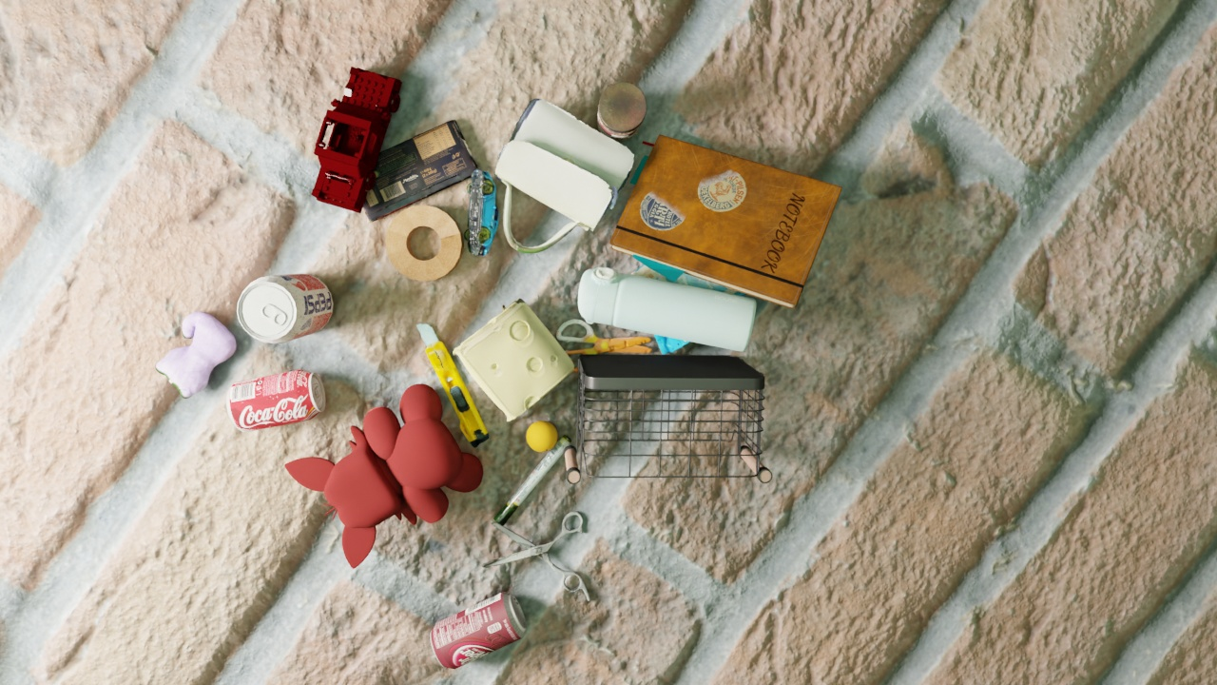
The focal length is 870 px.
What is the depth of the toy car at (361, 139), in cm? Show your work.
Opposite edges: (372, 71), (330, 204)
Real size: about 16.7 cm
Apparent size = sqrt((372 - 330)^2 + (204 - 71)^2) = 139 px
Distance = focal length * real size / apparent size = 870 * 16.7 / 139 = 104.5 cm
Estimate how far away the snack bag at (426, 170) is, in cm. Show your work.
Opposite edges: (362, 208), (473, 158)
Real size: about 15.1 cm
Apparent size = sqrt((473 - 362)^2 + (208 - 158)^2) = 122 px
Distance = focal length * real size / apparent size = 870 * 15.1 / 122 = 107.7 cm
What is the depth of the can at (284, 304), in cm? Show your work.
Opposite edges: (235, 308), (333, 308)
Real size: about 11.7 cm
Apparent size = 333 - 235 = 98 px
Distance = focal length * real size / apparent size = 870 * 11.7 / 98 = 103.9 cm
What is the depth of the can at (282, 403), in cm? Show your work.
Opposite edges: (228, 411), (325, 390)
Real size: about 12.3 cm
Apparent size = sqrt((325 - 228)^2 + (411 - 390)^2) = 99 px
Distance = focal length * real size / apparent size = 870 * 12.3 / 99 = 108.1 cm
